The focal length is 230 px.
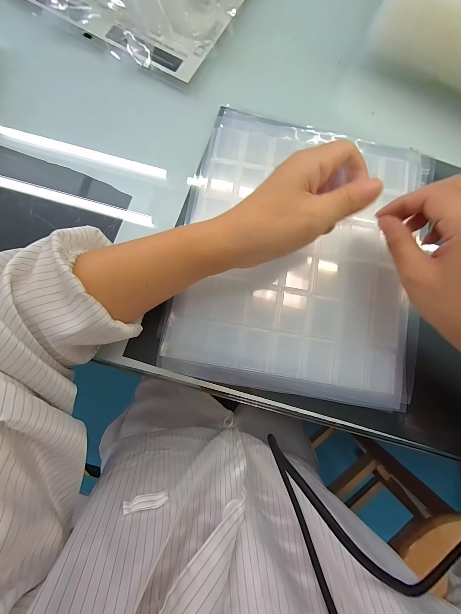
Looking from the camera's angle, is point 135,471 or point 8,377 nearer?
point 8,377

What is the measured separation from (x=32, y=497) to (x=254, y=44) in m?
0.512

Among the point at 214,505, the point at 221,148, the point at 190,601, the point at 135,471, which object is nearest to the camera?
the point at 190,601

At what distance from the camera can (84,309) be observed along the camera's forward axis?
15.5 centimetres

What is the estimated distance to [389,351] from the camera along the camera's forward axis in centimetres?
22.5

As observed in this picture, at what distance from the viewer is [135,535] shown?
0.152m

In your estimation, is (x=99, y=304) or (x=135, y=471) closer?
(x=99, y=304)

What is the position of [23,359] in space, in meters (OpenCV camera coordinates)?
(-0.140, 0.036, 0.157)

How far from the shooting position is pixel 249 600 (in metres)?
0.146

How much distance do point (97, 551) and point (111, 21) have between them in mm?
518

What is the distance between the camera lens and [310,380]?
22.2 centimetres

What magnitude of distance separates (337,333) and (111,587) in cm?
23.4

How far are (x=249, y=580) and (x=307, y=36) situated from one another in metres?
0.572

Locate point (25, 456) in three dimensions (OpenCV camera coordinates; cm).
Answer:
(-13.7, 10.0, 15.5)

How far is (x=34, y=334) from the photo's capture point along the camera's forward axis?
161mm

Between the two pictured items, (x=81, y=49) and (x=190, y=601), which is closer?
(x=190, y=601)

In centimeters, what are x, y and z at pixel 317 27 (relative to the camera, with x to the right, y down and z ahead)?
(11.4, -36.7, 30.4)

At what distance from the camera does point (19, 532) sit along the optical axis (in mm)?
126

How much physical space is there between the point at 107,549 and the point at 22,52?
19.42 inches

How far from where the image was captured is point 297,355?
223mm

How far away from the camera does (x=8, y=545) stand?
0.395ft

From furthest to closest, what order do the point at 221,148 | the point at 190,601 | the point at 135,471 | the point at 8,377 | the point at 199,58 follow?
the point at 199,58 → the point at 221,148 → the point at 135,471 → the point at 8,377 → the point at 190,601

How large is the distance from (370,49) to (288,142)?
0.705 ft
